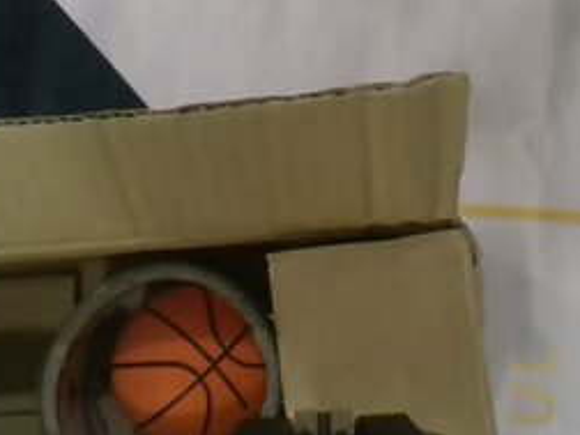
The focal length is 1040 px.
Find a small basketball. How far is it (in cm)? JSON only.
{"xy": [189, 380], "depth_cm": 35.3}
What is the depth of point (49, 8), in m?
0.436
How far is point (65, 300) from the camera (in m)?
0.408
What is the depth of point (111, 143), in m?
0.250
